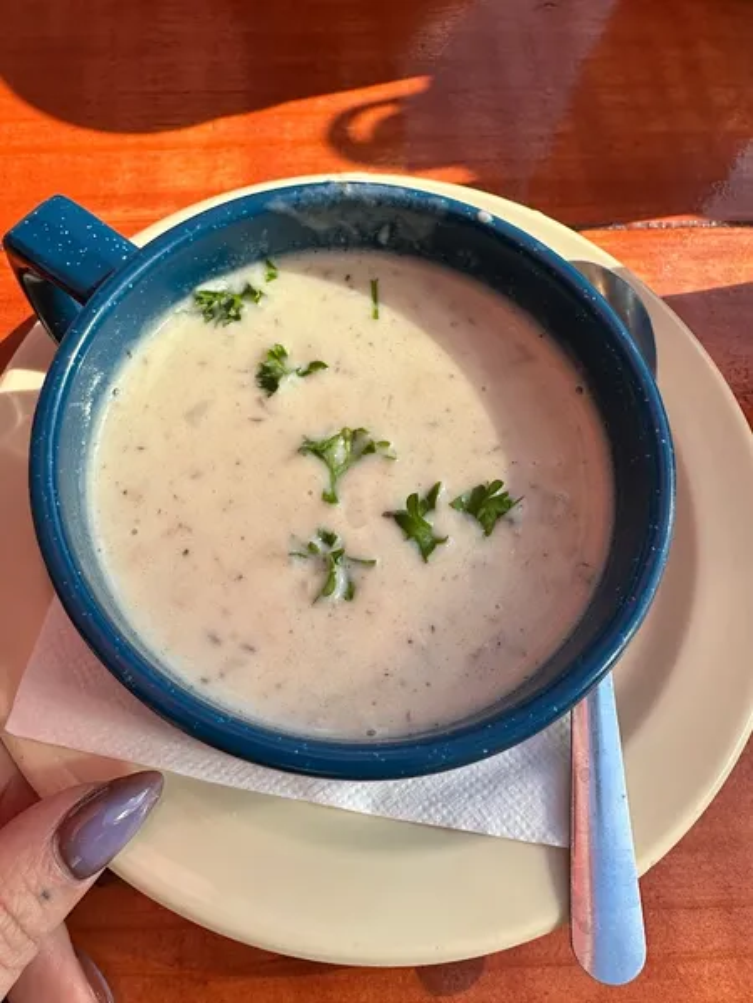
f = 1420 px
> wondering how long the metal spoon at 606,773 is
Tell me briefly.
It's 14.8cm long.
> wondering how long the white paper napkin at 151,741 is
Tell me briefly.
It's 12.2cm long.
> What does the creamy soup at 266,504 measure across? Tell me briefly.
I'd say 11.0cm.
